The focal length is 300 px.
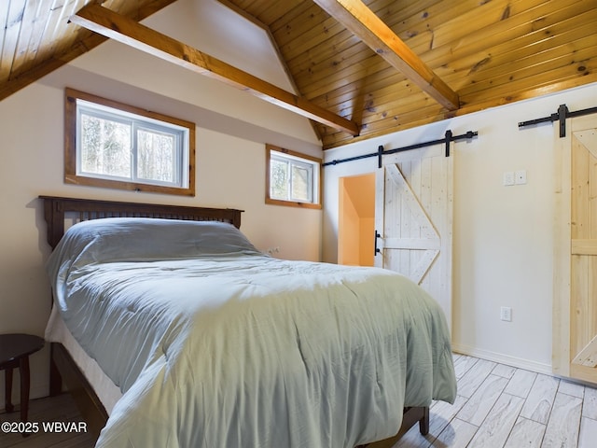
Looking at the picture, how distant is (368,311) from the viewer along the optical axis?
129 cm

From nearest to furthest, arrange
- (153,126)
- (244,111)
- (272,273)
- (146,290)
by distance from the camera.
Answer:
(146,290)
(272,273)
(153,126)
(244,111)

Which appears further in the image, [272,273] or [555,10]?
[555,10]

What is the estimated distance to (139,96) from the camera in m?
2.71

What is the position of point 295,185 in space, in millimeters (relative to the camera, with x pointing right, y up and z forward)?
(-46, 543, 4262)

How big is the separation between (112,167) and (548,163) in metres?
3.72

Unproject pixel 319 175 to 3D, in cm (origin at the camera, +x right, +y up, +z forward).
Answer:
(31, 70, 443)

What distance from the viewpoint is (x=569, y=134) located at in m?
2.43

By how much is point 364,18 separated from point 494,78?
5.54 ft

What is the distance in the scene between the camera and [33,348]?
176 cm

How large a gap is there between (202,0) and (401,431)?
13.4 ft

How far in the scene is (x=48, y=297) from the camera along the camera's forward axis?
2227mm

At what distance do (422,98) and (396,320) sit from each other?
2750 millimetres

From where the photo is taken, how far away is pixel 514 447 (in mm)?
1587

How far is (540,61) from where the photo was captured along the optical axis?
8.36ft

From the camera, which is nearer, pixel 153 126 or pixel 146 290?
pixel 146 290

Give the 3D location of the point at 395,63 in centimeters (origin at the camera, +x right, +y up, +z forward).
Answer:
(73, 121, 229)

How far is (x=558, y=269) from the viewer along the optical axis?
8.06 feet

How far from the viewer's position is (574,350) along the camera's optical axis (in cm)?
237

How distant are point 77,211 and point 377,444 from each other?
249 cm

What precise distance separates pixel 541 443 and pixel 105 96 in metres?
3.76

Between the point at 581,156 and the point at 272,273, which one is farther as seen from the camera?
the point at 581,156

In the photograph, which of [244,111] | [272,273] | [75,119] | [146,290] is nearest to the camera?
[146,290]
